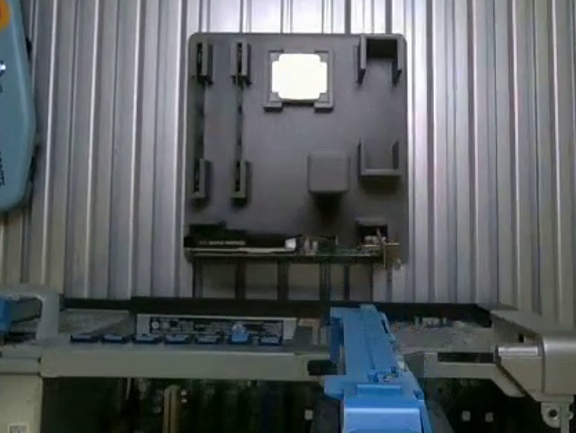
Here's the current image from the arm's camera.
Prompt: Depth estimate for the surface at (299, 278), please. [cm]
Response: 50.5cm

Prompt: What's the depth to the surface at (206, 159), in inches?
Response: 19.9in

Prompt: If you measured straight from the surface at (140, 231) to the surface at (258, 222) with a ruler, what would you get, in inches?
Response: 4.4in

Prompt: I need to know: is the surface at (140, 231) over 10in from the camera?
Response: yes

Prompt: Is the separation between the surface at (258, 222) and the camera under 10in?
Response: no

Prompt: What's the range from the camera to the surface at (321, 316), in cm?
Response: 48.6cm

